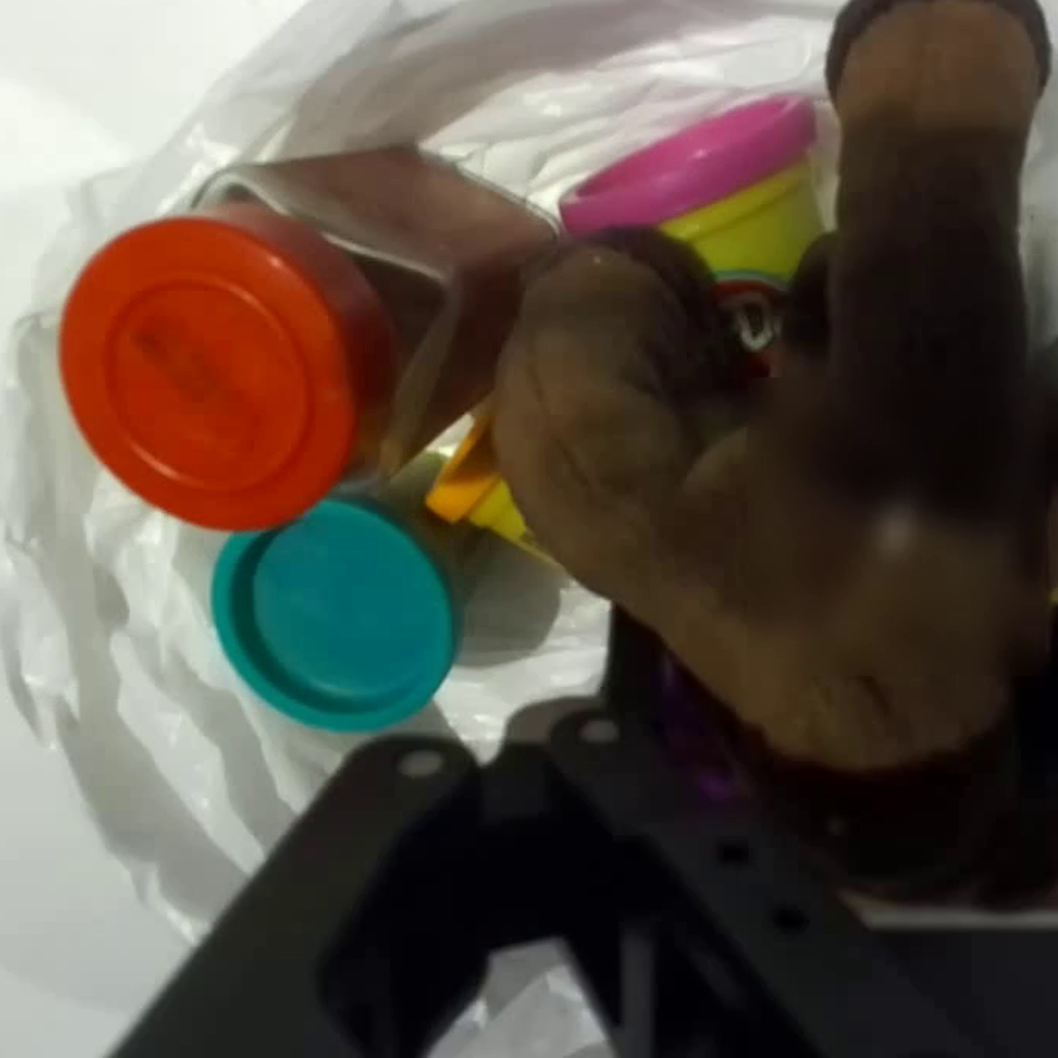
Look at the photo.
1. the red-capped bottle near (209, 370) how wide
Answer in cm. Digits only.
5.3
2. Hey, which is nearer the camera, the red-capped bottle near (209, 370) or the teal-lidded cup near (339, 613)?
red-capped bottle
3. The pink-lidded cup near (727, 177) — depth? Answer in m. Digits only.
0.194
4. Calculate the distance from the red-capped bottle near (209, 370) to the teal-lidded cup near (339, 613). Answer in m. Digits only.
0.079
